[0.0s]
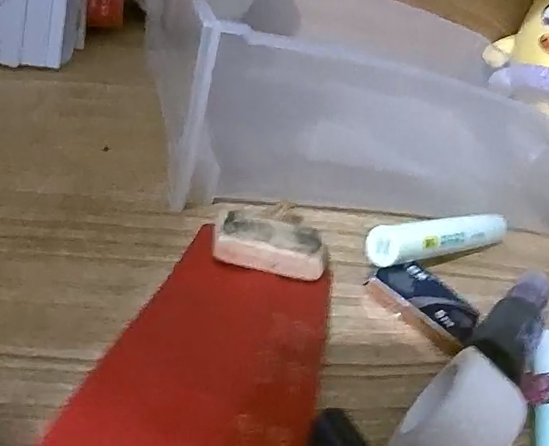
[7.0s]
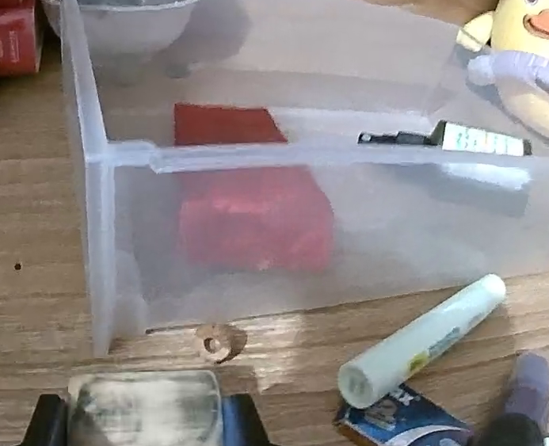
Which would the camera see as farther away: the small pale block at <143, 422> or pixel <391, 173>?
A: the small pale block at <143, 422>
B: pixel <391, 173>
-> B
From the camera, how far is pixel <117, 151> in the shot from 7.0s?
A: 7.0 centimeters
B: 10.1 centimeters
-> B
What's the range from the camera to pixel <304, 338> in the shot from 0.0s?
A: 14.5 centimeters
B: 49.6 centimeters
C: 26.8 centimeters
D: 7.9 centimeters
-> A
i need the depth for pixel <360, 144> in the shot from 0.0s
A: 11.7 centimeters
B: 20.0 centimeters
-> B
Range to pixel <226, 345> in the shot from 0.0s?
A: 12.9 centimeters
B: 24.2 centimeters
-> A
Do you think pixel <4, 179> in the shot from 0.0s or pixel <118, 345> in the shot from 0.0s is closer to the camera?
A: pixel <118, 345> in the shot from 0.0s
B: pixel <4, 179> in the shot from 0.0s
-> A
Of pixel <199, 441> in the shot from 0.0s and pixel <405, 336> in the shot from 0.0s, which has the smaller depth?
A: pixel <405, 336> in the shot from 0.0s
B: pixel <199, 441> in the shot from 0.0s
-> B
